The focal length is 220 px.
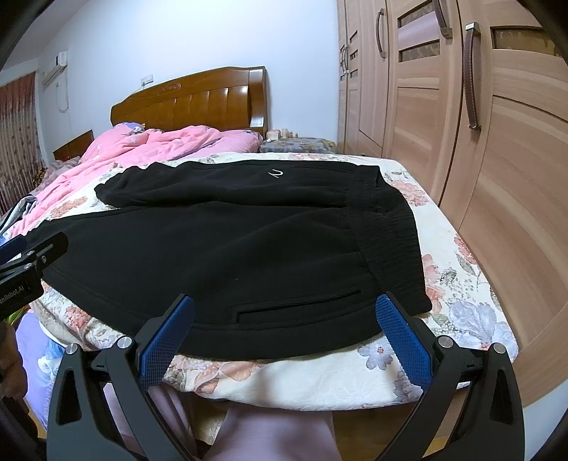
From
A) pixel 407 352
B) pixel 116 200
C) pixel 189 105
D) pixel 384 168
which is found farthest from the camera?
pixel 189 105

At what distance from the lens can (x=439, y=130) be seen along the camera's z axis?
34.2 cm

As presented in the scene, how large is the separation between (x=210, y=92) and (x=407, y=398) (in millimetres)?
2080

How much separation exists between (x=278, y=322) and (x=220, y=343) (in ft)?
0.17

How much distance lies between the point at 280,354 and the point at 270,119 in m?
1.95

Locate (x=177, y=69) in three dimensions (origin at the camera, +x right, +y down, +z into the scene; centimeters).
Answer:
(-103.1, -155.4, 152.3)

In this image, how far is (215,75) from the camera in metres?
1.50

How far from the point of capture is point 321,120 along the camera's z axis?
173.2cm

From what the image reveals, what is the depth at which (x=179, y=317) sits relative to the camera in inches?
3.34

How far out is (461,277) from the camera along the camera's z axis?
0.20 metres

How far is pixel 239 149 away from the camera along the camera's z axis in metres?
1.27

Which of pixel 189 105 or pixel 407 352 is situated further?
pixel 189 105

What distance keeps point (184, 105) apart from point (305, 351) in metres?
2.09

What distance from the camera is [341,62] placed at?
4.359 ft

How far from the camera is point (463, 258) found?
0.749 ft

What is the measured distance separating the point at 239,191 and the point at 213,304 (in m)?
0.19

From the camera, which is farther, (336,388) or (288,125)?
(288,125)

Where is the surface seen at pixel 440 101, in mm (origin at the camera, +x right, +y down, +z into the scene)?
(323, -269, 311)

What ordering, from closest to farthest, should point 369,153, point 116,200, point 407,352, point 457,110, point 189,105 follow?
1. point 407,352
2. point 457,110
3. point 116,200
4. point 369,153
5. point 189,105

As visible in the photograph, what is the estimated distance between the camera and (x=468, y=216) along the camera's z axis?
27.4 centimetres

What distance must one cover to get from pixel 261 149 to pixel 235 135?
219 millimetres

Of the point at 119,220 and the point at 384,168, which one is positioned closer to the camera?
the point at 119,220

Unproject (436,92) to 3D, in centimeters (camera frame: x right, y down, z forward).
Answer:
(32.5, -29.6, 31.6)
